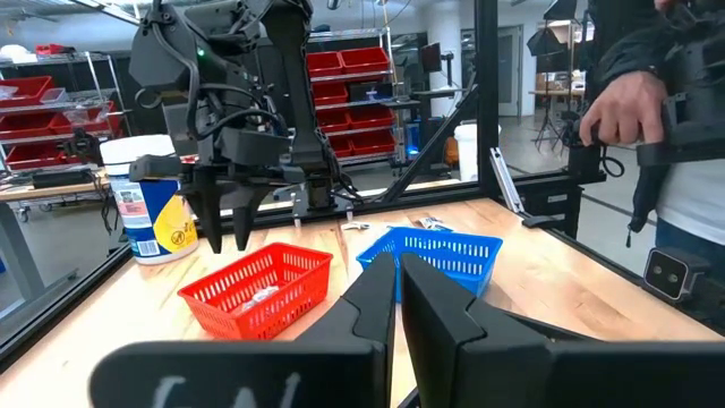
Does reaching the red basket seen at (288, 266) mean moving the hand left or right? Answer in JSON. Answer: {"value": "left"}
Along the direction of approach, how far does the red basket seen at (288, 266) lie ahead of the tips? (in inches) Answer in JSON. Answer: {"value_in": 13.9}
